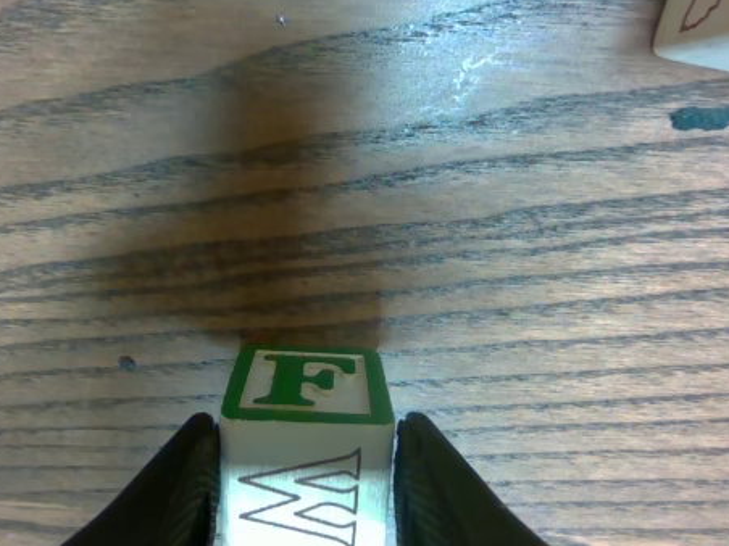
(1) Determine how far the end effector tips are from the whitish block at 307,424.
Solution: 14mm
